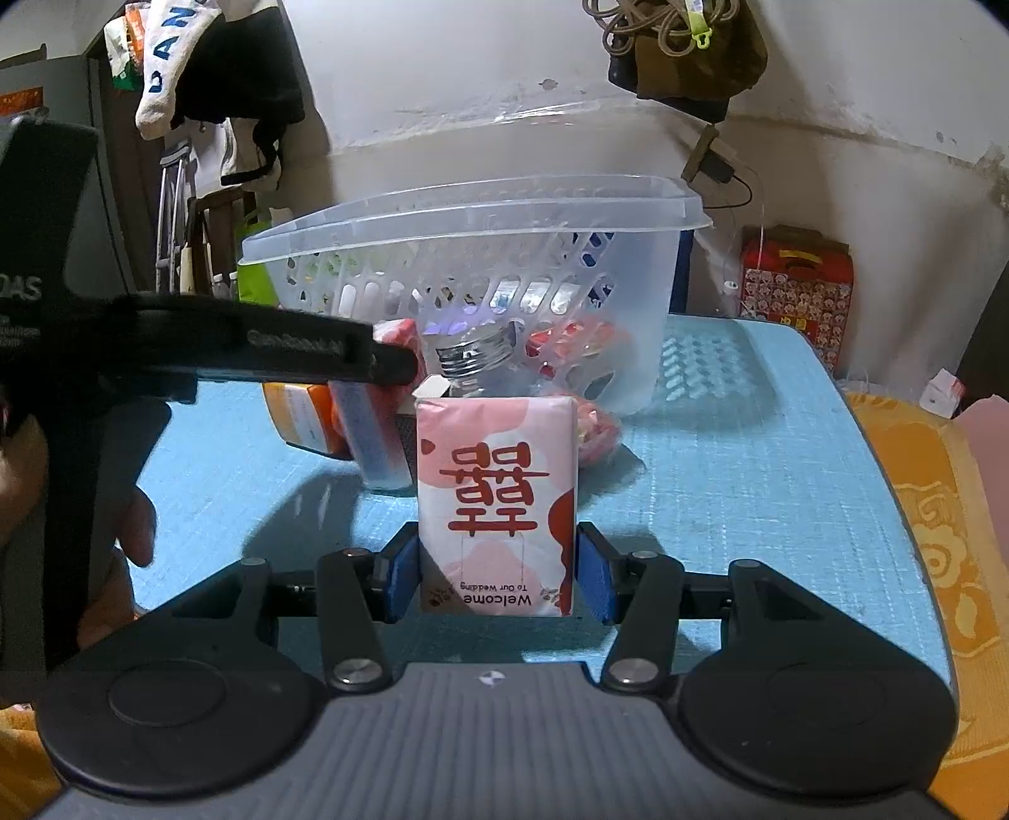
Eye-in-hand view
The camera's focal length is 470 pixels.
Q1. What width must the gripper clear to close on the pink tissue pack?
A1. 4.0 cm.

Q2. How far apart are the basket seen at (480,209) and the pink tissue pack seen at (499,499) in real space, point to point?
A2. 14.0 cm.

Q3. Tell me how long the pink tissue pack is, end to end.
A3. 5.7 cm.

